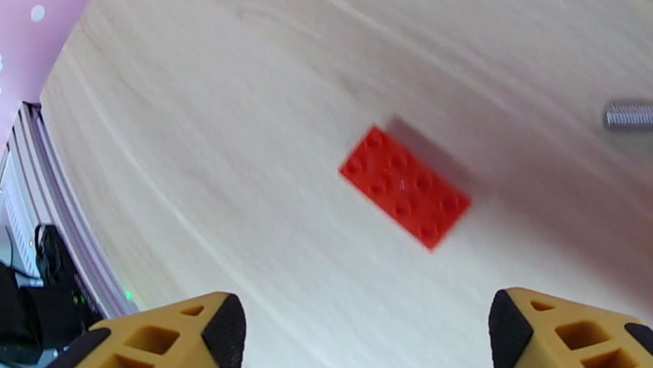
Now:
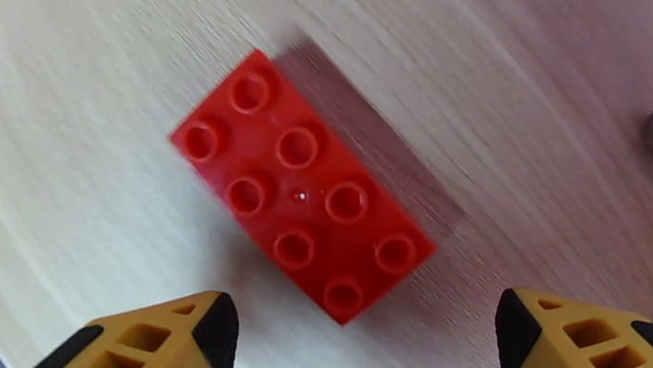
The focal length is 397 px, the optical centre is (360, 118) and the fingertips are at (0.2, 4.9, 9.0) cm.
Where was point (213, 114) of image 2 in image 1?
[357, 155]
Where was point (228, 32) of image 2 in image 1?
[357, 120]
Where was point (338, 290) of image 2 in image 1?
[424, 227]
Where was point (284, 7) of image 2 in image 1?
[383, 102]
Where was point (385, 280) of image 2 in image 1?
[447, 220]
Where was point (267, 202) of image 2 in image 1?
[387, 189]
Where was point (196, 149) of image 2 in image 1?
[351, 171]
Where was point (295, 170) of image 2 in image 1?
[398, 172]
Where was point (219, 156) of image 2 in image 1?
[362, 172]
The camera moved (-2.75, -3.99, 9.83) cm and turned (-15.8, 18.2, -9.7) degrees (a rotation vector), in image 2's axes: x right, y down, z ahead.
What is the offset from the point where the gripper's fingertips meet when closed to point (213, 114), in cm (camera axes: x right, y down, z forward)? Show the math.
In image 1: (357, 155)
Lens distortion: small
Corrected for the turn = (357, 155) rotated by (15.8, -18.2, 9.7) degrees = (228, 31)
Disparity in y = 31 - 114 = -83 px
Pixels from centre = 31 - 118 = -87 px
Depth = (focal length · move down - pixels from centre · move ahead) / disparity = (397 · (-3.99) - (-87) · 9.83) / (-83) = (-1584.03 - (-855.21)) / (-83) = -728.82 / (-83) = 8.8 cm
Right of the camera ≈ -3.4 cm
Down from the camera ≈ -0.1 cm
Offset = (right, down, depth) - fingertips = (-3.4, -0.1, 8.8) - (0.2, 4.9, 9.0) = (-3.6, -5.0, -0.2) cm
Between the fingers? no
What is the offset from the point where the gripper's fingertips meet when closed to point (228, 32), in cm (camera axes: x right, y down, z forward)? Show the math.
In image 1: (357, 120)
Lens distortion: too large to triangulate
Estimated depth ≈ 10.5 cm
Right of the camera ≈ -3.7 cm
Down from the camera ≈ -2.4 cm
Offset = (right, down, depth) - fingertips = (-3.7, -2.4, 10.5) - (0.2, 4.9, 9.0) = (-3.9, -7.3, 1.5) cm
Between the fingers? no
